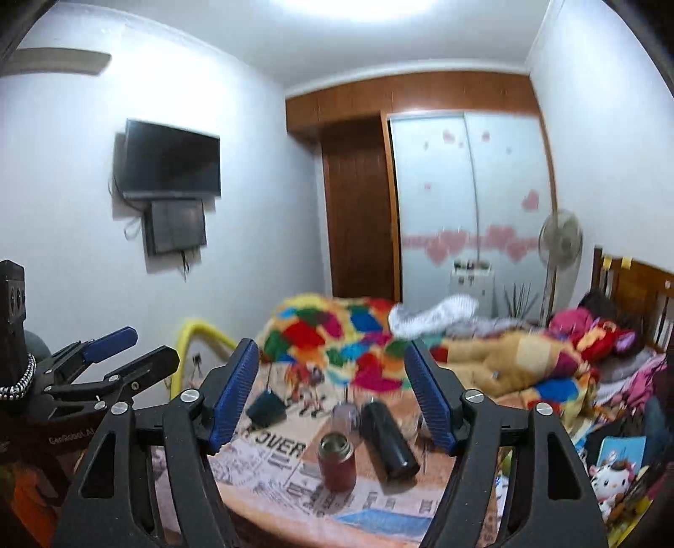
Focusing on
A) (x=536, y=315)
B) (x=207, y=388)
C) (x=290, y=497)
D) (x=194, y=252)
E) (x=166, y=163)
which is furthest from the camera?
(x=536, y=315)

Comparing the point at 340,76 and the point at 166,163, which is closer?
the point at 166,163

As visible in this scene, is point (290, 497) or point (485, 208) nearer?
point (290, 497)

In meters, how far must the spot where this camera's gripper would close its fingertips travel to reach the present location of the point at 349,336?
1.062

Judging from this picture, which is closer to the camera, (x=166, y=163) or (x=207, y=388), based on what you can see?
(x=207, y=388)

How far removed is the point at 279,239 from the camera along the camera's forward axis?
2.396m

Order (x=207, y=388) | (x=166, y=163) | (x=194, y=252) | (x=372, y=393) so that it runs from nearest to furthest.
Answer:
(x=207, y=388)
(x=372, y=393)
(x=166, y=163)
(x=194, y=252)

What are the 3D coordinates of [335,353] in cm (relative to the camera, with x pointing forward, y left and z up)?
(103.3, -2.8, -30.0)

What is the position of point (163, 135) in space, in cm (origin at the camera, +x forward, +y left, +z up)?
(109.5, 94.4, 82.2)

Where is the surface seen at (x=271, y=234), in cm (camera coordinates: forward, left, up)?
(228.6, 51.4, 40.1)

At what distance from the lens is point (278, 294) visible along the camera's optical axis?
7.844 feet

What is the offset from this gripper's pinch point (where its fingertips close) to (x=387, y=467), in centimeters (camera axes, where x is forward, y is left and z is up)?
(22.2, -9.9, -28.4)

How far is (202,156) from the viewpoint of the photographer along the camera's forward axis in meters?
1.394

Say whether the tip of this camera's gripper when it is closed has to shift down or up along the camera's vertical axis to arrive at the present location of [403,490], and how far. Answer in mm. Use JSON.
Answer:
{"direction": "down", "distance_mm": 330}

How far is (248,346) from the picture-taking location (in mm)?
112

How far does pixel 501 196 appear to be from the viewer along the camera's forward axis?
5.894 feet

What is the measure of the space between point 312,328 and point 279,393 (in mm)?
337

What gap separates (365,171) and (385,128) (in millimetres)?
812

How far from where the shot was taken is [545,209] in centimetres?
162.4

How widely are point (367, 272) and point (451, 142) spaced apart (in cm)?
174.8

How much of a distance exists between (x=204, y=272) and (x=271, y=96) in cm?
189.0

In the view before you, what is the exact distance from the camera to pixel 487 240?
6.330 feet

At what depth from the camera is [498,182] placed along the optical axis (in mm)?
1780

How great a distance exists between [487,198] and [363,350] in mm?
1776

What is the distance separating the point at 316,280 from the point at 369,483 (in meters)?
2.791

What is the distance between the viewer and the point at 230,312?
5.885ft

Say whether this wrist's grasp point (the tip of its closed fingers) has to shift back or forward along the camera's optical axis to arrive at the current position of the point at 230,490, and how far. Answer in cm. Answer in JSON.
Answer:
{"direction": "forward", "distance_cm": 21.7}
